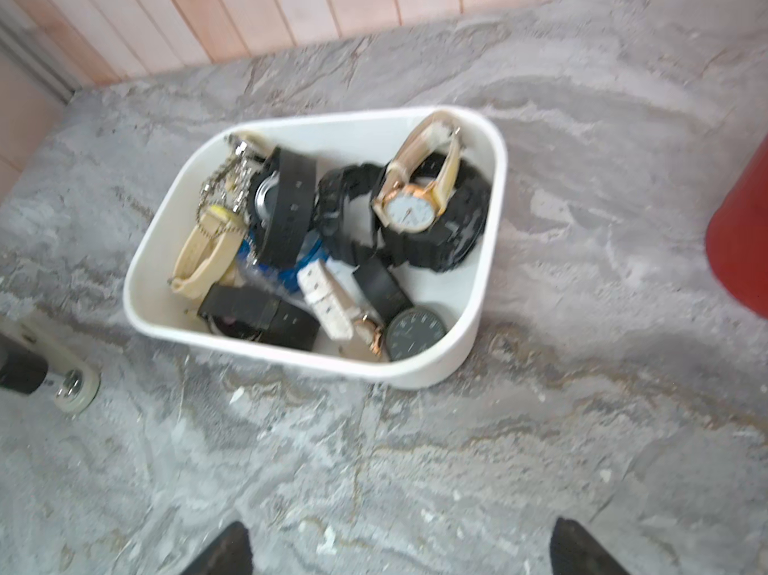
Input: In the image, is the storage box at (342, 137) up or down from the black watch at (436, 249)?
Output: Up
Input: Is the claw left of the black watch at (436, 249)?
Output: Yes
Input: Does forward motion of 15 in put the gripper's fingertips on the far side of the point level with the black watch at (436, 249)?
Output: Yes
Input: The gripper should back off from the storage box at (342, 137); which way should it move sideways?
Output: Right
